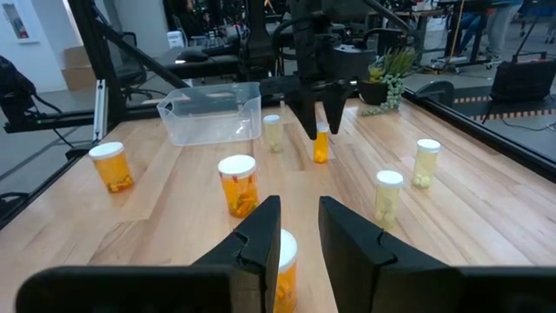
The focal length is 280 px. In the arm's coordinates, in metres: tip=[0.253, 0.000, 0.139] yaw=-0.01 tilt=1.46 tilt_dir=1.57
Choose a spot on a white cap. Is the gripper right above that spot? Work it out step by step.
White cap: at (107, 150)
Spot straight below the gripper: below the picture
Offset right in the picture ≈ -0.260 m
Offset up in the picture ≈ 0.269 m
Picture right, in the arm's axes = (cos(yaw), sin(yaw)) = (cos(-0.01), sin(-0.01)) = (1.000, -0.010)
Picture up, in the arm's axes = (-sin(yaw), cos(yaw)) = (0.010, 1.000)
Move = offset right · picture right + offset up · picture up = -0.260 · (1.000, -0.010) + 0.269 · (0.010, 1.000) = (-0.257, 0.272) m
Goal = tip + move = (0.253, 0.000) + (-0.257, 0.272) = (-0.004, 0.272) m
Length of the move = √((-0.257)² + 0.272²) = 0.374 m
Lined up (within 0.02 m)? 0.374 ≥ 0.02, so no
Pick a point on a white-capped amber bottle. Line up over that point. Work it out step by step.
White-capped amber bottle: at (427, 144)
Spot straight below the gripper: below the picture
Offset right in the picture ≈ 0.172 m
Offset up in the picture ≈ 0.236 m
Picture right, in the arm's axes = (cos(yaw), sin(yaw)) = (cos(-0.01), sin(-0.01)) = (1.000, -0.010)
Picture up, in the arm's axes = (-sin(yaw), cos(yaw)) = (0.010, 1.000)
Move = offset right · picture right + offset up · picture up = 0.172 · (1.000, -0.010) + 0.236 · (0.010, 1.000) = (0.174, 0.234) m
Goal = tip + move = (0.253, 0.000) + (0.174, 0.234) = (0.427, 0.234) m
Length of the move = √(0.174² + 0.234²) = 0.292 m
Lined up before moving (within 0.02 m)? 0.292 ≥ 0.02, so no
